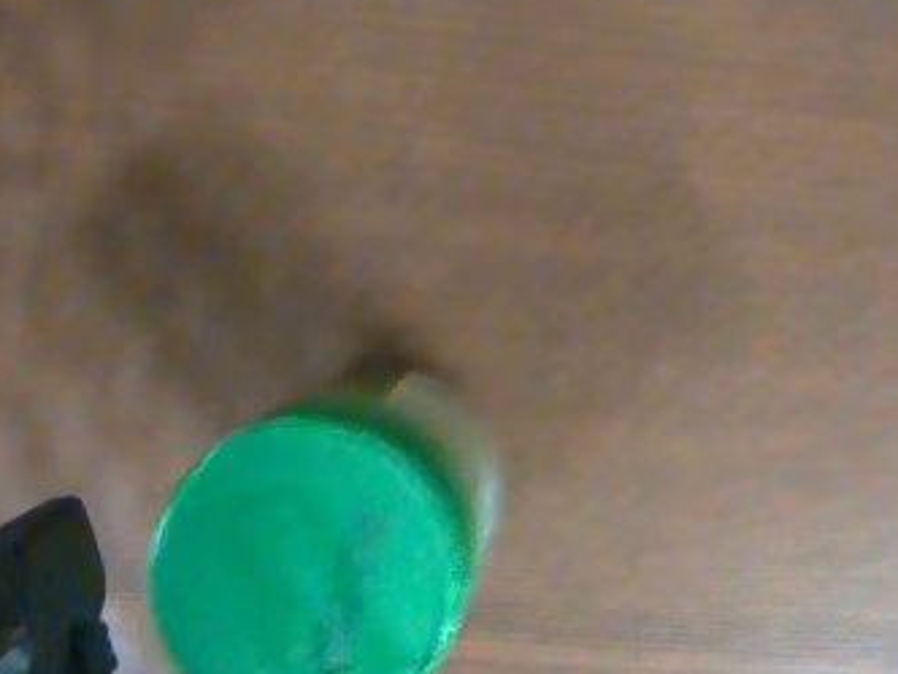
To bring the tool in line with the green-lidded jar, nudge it left.
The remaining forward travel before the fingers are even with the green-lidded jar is 2.5in.
